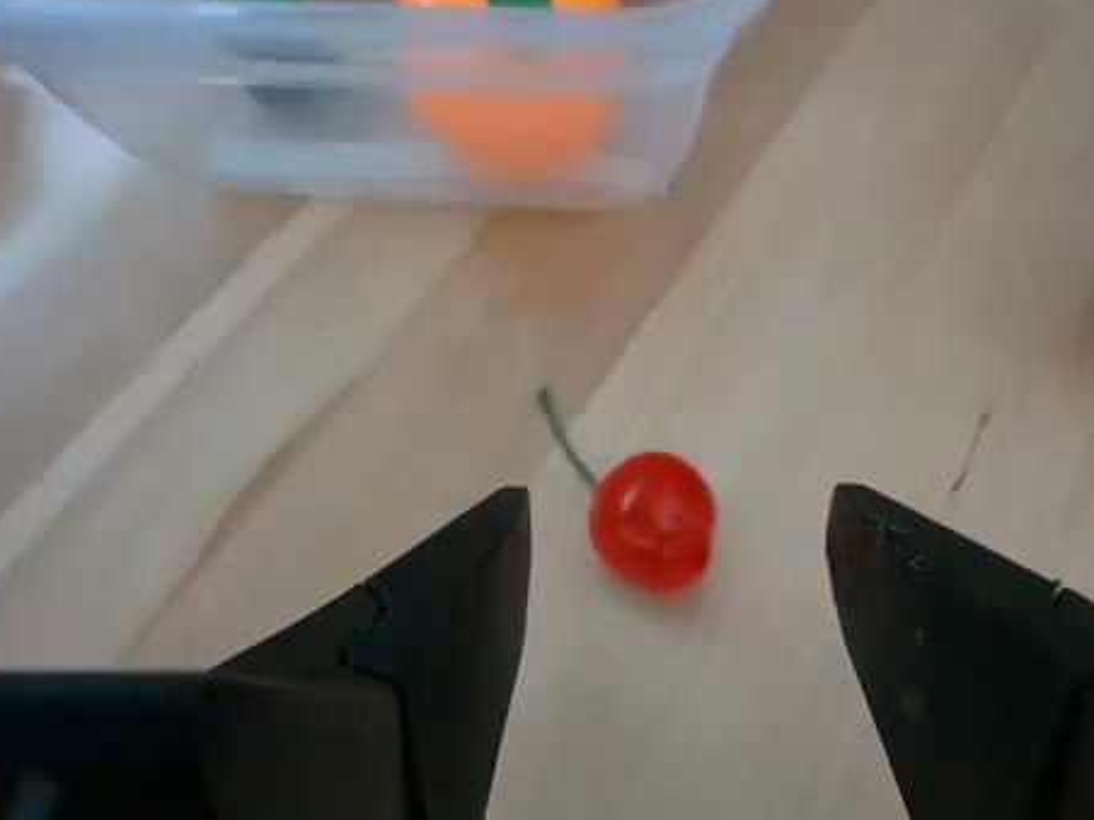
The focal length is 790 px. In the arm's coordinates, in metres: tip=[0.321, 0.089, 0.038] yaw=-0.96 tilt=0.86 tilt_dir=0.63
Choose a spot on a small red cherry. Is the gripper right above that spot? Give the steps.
Small red cherry: at (652, 523)
Where the gripper would land: (656, 589)
Offset right in the image ≈ 0.000 m
Offset up in the image ≈ 0.010 m
Image right, in the arm's axes = (cos(yaw), sin(yaw)) = (cos(-0.96), sin(-0.96)) = (0.574, -0.819)
Image up, in the arm's axes = (-sin(yaw), cos(yaw)) = (0.819, 0.574)
Move = offset right * image right + offset up * image up = 0.000 * (0.574, -0.819) + 0.010 * (0.819, 0.574) = (0.008, 0.006) m
Goal = tip + move = (0.321, 0.089) + (0.008, 0.006) = (0.329, 0.095) m
Distance to move = sqrt(0.008^2 + 0.006^2) = 0.010 m
Lined up (within 0.02 m)? 0.010 < 0.02, so yes
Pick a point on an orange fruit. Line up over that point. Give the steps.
Orange fruit: at (509, 59)
Where the gripper would land: (656, 589)
Offset right in the image ≈ -0.023 m
Offset up in the image ≈ 0.072 m
Image right, in the arm's axes = (cos(yaw), sin(yaw)) = (cos(-0.96), sin(-0.96)) = (0.574, -0.819)
Image up, in the arm's axes = (-sin(yaw), cos(yaw)) = (0.819, 0.574)
Move = offset right * image right + offset up * image up = -0.023 * (0.574, -0.819) + 0.072 * (0.819, 0.574) = (0.046, 0.060) m
Goal = tip + move = (0.321, 0.089) + (0.046, 0.060) = (0.367, 0.149) m
Distance to move = sqrt(0.046^2 + 0.060^2) = 0.076 m
Lined up to begin with (within 0.02 m)? 0.076 >= 0.02, so no
